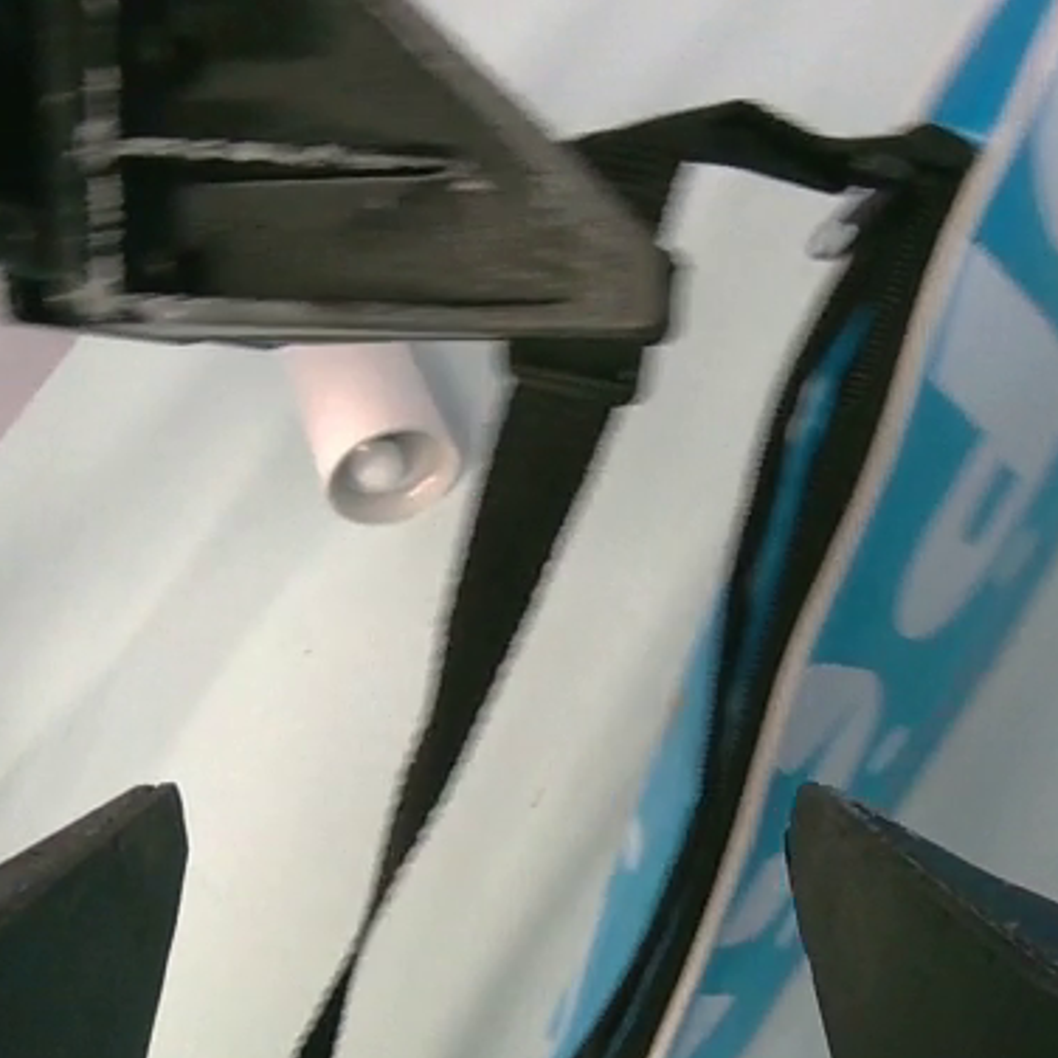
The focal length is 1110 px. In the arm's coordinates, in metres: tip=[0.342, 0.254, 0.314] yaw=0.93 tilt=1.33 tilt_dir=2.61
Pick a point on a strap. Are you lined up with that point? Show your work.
Strap: pixel (572, 389)
Going straight down, the gripper lands at: (836, 1026)
Offset right in the image ≈ 0.014 m (measured in the arm's xy plane; from this camera angle, the point appears left of the landing spot)
Offset up in the image ≈ 0.067 m
Image right, in the arm's axes = (cos(yaw), sin(yaw)) = (cos(0.93), sin(0.93)) = (0.598, 0.802)
Image up, in the arm's axes = (-sin(yaw), cos(yaw)) = (-0.802, 0.598)
Move = offset right × image right + offset up × image up = 0.014 × (0.598, 0.802) + 0.067 × (-0.802, 0.598) = (-0.045, 0.051) m
New position = tip + move = (0.342, 0.254) + (-0.045, 0.051) = (0.297, 0.305) m
Length of the move = √((-0.045)² + 0.051²) = 0.068 m
Lined up (within 0.02 m)? 0.068 ≥ 0.02, so no
